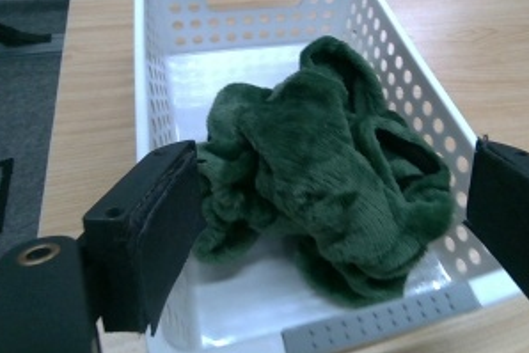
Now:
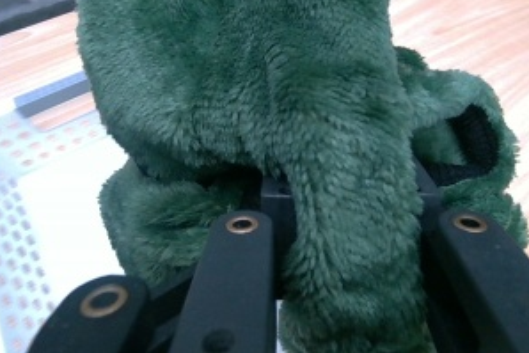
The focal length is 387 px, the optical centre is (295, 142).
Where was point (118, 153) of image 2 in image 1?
[264, 63]
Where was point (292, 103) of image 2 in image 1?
moved
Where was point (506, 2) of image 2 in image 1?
out of view
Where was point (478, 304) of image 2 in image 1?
on the gripper
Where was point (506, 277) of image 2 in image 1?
on the gripper
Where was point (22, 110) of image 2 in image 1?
out of view
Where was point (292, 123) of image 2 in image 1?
moved
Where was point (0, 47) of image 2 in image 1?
out of view
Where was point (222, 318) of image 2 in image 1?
on the gripper
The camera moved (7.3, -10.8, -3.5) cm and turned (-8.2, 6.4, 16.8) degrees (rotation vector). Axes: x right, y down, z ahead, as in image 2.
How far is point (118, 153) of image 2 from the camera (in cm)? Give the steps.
Match in image 1: (264, 63)
Lens distortion: small
Without the rotation = (264, 63) rotated by (8.2, -6.4, -16.8) degrees = (187, 22)
Shift in y = 22 - 153 = -131 px
Pixels from centre = 22 - 142 = -120 px
Depth = (focal length * move down - pixels from centre * move ahead) / shift = (387 * (-10.8) - (-120) * (-3.5)) / (-131) = (-4179.6 - 420) / (-131) = -4599.6 / (-131) = 35.1 cm
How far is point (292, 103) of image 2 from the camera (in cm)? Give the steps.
Match in image 1: it moved, so can't triangulate
Estimated depth ~ 7.5 cm
